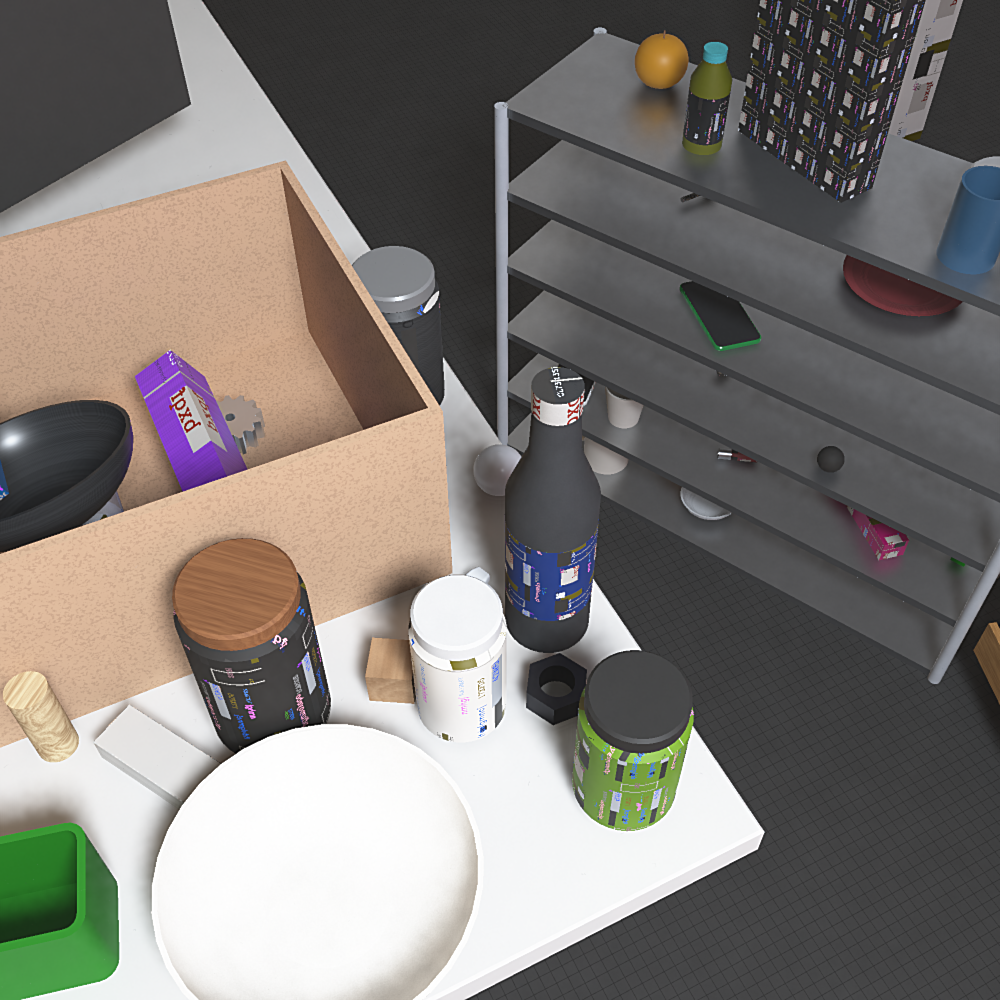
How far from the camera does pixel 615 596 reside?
1967 millimetres

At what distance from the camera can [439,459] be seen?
0.760m

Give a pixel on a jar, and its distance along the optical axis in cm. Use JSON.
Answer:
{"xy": [631, 739], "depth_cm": 64.4}

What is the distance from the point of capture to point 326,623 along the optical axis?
831 millimetres

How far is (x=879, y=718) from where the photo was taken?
5.961ft

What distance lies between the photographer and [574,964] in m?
1.579

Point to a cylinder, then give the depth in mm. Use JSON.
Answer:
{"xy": [41, 716], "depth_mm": 722}

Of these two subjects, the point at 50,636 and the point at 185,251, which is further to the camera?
the point at 185,251

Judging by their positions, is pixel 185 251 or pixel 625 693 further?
pixel 185 251

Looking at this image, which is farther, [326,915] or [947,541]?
[947,541]

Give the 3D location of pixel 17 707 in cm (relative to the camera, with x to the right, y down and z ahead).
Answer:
(-29.3, 12.6, 71.0)

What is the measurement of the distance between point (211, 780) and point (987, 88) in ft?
9.640

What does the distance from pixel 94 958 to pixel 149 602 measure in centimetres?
20.8

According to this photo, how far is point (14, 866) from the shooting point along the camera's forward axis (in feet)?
2.214

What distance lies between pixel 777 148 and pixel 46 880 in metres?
1.270

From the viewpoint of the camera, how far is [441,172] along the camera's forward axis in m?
2.748

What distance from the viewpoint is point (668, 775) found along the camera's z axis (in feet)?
2.230

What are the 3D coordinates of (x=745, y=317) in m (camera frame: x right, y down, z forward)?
(0.370, -0.275, 1.758)

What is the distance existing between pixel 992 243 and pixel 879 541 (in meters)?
0.569
